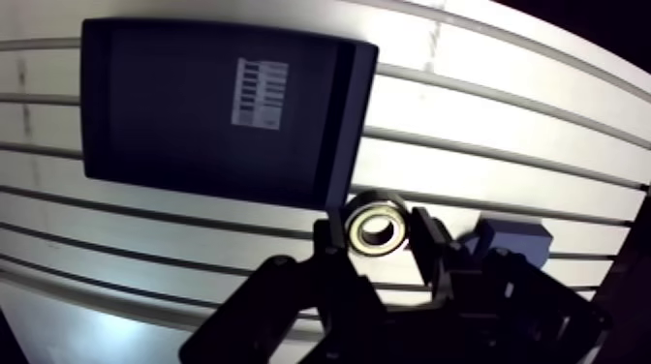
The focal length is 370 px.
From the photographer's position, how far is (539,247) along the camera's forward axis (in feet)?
1.003

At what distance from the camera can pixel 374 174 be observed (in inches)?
11.69

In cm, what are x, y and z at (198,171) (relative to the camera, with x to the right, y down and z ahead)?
(-9.0, -1.1, 28.7)

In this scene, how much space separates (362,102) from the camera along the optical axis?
0.243 meters

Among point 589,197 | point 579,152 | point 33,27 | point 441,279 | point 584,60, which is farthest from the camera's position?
point 589,197

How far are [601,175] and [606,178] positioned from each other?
1.2 cm

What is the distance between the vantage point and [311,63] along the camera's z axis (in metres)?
0.253

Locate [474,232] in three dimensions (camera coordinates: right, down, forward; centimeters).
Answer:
(15.2, 4.4, 32.2)

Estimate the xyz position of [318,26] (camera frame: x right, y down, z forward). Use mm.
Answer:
(5, -113, 247)

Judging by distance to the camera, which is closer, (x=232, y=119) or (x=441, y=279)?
(x=441, y=279)

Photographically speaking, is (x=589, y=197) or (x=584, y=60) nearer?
(x=584, y=60)

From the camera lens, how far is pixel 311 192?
0.294m

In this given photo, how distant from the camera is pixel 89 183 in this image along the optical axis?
0.969 feet

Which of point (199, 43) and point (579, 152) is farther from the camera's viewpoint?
point (579, 152)

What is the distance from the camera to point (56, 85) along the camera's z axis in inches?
10.02

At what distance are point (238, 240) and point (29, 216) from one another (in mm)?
235

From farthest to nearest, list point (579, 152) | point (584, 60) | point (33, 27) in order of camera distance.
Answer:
point (579, 152) → point (584, 60) → point (33, 27)

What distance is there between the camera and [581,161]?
0.964 feet

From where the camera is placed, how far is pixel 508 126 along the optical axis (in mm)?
280

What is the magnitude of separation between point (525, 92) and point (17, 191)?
49.4cm

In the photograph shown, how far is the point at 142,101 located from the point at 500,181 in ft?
1.010

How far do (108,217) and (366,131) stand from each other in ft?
0.808
